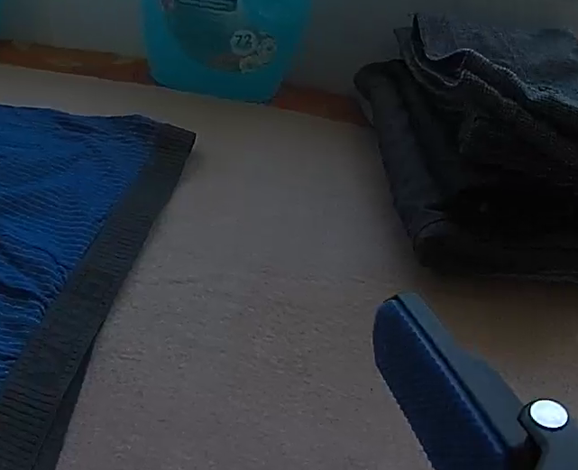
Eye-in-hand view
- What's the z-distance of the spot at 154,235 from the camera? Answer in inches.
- 13.7 inches
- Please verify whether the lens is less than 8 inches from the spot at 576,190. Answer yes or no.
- No
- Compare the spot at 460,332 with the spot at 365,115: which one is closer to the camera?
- The spot at 460,332
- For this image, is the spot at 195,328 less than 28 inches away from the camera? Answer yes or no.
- Yes
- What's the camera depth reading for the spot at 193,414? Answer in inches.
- 10.0 inches
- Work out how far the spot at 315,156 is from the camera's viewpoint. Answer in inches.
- 18.8 inches
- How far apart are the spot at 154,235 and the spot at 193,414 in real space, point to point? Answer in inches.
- 5.3 inches
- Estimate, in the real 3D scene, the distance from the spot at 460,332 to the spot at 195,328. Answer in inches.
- 6.6 inches
